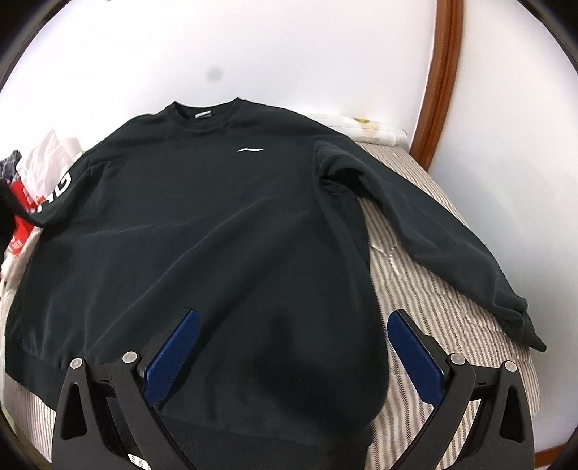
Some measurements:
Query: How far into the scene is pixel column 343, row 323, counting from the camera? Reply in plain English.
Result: Close to 15.8 cm.
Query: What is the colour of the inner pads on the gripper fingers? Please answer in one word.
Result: Blue
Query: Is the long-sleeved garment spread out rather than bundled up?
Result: Yes, the garment is spread out.
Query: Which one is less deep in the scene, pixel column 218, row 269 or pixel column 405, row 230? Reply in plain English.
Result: Pixel column 218, row 269 sits closer.
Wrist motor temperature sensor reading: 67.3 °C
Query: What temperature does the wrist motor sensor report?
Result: 67.3 °C
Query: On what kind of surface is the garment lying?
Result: A striped, fabric-covered surface
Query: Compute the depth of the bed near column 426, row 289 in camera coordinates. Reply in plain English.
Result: About 19.4 cm.
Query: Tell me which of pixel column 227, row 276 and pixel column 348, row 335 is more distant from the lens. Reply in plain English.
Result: Probably pixel column 227, row 276.
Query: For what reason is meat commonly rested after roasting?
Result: Resting allows the meat to retain more of its juices when it is carved.
